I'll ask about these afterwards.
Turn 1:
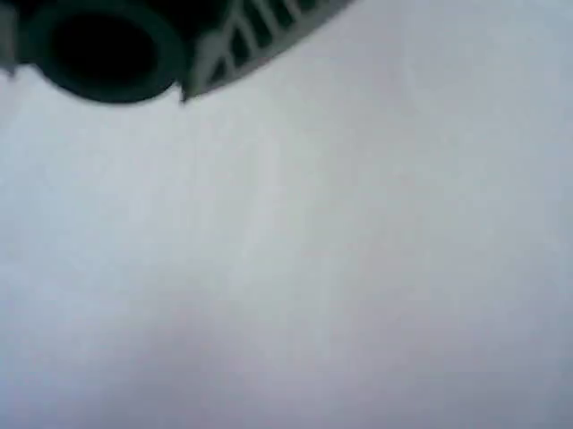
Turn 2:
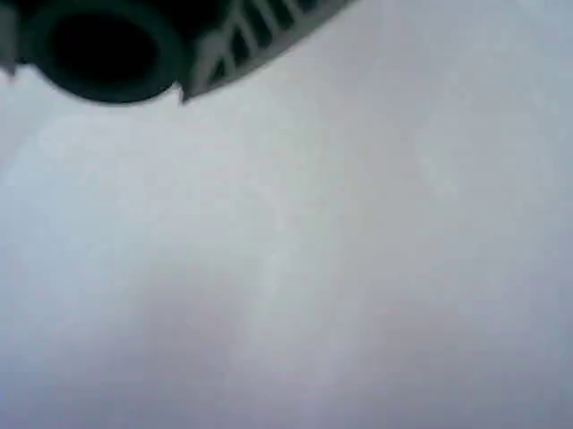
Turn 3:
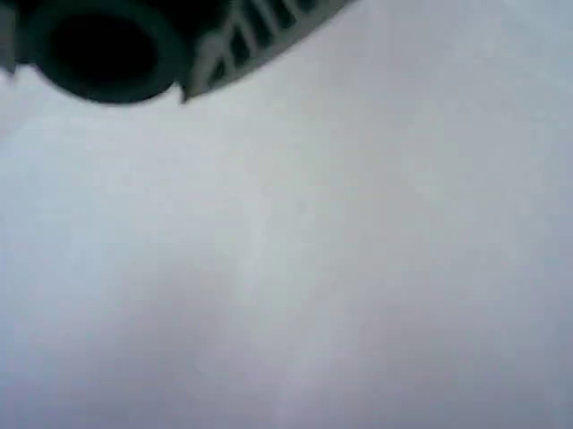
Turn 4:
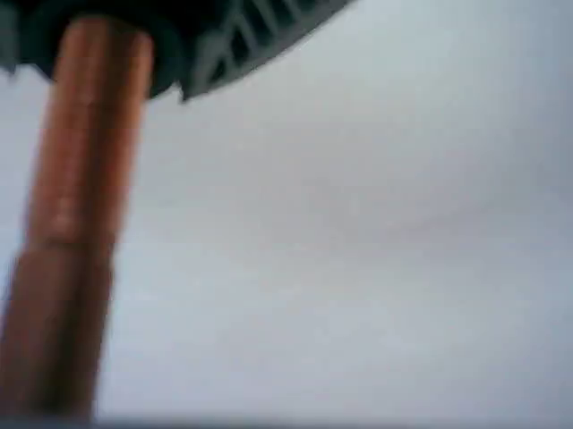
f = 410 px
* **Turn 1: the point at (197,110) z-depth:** 7.5 inches
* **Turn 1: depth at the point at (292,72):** 7.1 inches
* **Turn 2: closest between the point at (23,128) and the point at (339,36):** The point at (339,36)
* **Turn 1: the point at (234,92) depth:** 7.3 inches
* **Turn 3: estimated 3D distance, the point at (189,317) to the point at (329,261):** 3.4 inches
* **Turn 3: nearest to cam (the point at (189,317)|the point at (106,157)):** The point at (106,157)
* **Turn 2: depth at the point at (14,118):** 7.5 inches
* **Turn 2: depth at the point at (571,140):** 7.0 inches
